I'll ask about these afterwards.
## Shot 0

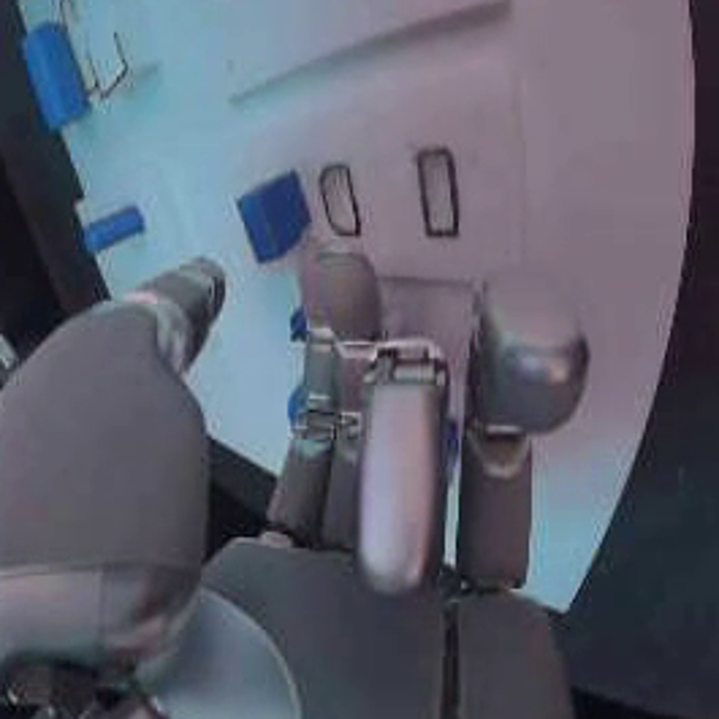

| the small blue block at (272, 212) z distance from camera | 12.2cm. |
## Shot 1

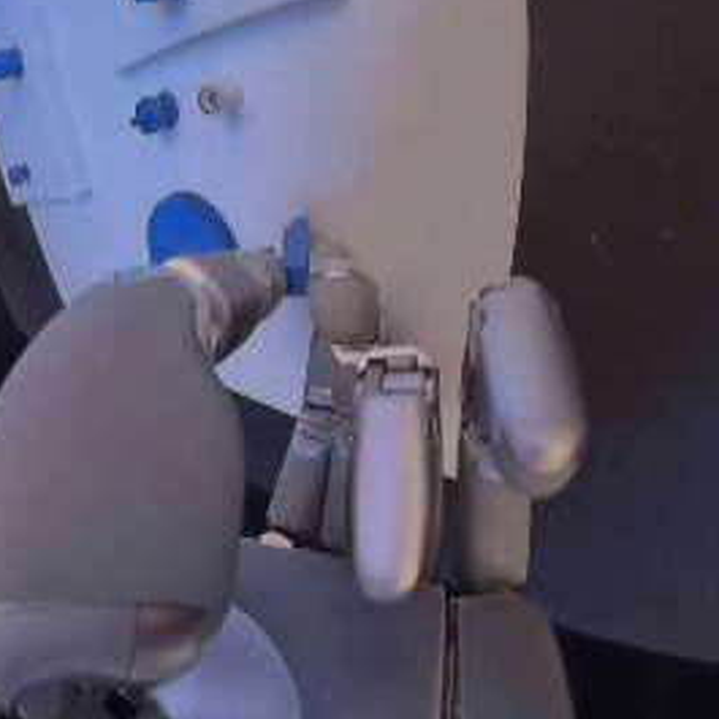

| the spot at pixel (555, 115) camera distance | 9.2cm. |
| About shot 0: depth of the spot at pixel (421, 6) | 8.4cm. |
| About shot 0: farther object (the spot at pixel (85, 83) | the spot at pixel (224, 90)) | The spot at pixel (85, 83). |
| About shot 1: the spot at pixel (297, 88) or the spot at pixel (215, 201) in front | The spot at pixel (297, 88). |
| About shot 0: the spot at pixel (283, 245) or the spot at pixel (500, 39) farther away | The spot at pixel (283, 245). |
